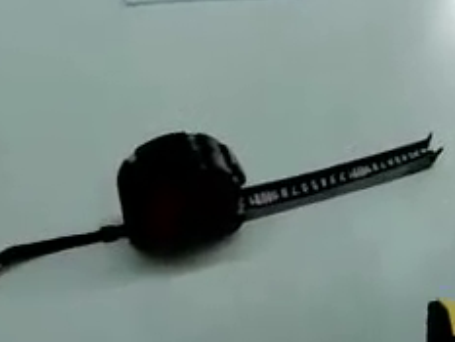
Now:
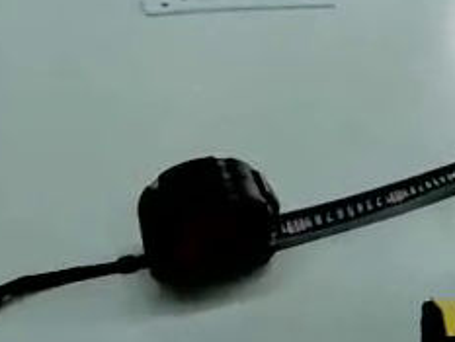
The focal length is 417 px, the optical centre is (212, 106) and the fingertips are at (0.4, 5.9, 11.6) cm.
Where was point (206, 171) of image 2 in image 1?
[177, 145]
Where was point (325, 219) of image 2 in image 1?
[290, 192]
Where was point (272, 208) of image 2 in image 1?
[238, 179]
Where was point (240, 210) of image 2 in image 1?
[208, 181]
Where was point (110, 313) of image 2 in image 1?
[94, 280]
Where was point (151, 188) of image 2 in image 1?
[128, 162]
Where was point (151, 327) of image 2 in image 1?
[132, 293]
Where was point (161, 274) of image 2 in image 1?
[139, 243]
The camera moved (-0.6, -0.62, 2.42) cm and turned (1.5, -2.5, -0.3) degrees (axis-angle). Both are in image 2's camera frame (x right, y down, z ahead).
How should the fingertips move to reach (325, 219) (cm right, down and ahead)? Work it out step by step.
Same point in image 1: (290, 192)
Lens distortion: too large to triangulate
Depth ≈ 30.6 cm
Right of the camera ≈ 8.7 cm
Down from the camera ≈ 8.7 cm
Offset = (right, down, depth) - fingertips = (8.7, 8.7, 30.6) - (0.4, 5.9, 11.6) = (8.3, 2.8, 19.0) cm
Between the fingers? no
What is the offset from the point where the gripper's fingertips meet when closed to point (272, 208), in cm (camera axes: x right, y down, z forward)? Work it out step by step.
Same point in image 1: (238, 179)
Lens distortion: too large to triangulate
Depth ≈ 25.1 cm
Right of the camera ≈ 3.7 cm
Down from the camera ≈ 6.3 cm
Offset = (right, down, depth) - fingertips = (3.7, 6.3, 25.1) - (0.4, 5.9, 11.6) = (3.3, 0.4, 13.5) cm
Between the fingers? no
